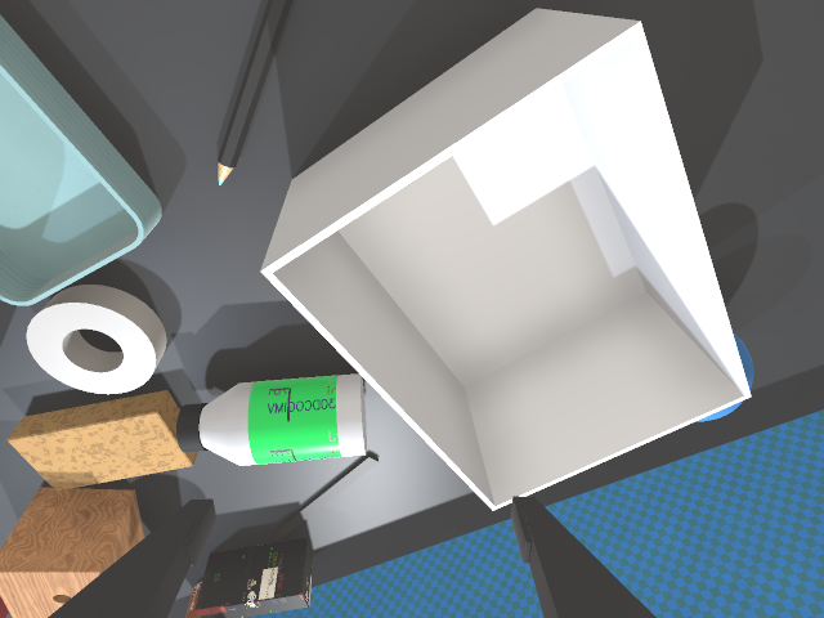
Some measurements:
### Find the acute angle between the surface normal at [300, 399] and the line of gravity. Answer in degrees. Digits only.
72

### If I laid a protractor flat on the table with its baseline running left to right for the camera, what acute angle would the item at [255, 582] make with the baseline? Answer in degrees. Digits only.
7

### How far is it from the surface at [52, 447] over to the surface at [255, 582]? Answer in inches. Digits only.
7.7

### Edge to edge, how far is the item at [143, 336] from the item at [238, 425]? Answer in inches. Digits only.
1.0

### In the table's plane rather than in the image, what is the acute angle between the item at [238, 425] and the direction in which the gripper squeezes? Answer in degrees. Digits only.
2

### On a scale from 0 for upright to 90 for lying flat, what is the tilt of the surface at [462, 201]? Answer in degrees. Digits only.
90

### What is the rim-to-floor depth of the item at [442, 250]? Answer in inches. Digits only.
3.7

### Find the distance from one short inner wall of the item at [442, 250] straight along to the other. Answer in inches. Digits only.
7.1

